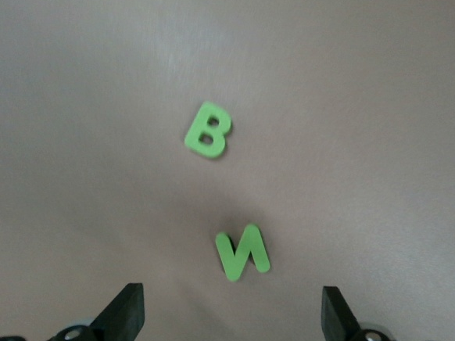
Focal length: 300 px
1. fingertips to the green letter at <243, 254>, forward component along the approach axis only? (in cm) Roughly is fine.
About 3 centimeters.
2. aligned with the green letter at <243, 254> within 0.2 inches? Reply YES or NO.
NO
